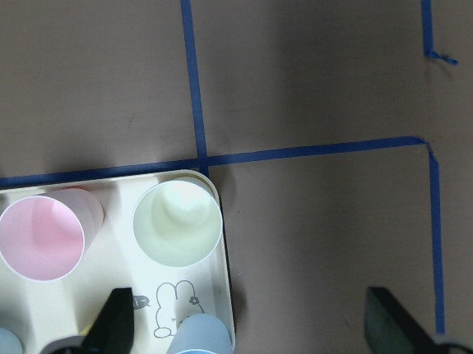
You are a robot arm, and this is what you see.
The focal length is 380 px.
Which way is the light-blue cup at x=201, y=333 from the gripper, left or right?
Left.

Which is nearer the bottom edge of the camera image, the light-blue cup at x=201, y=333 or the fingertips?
The light-blue cup at x=201, y=333.

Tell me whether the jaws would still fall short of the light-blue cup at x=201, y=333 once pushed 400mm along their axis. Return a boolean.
False

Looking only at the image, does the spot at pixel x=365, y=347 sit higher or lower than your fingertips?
Lower.

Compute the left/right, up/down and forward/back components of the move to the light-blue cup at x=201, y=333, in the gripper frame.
Left 33mm; down 132mm; forward 192mm.

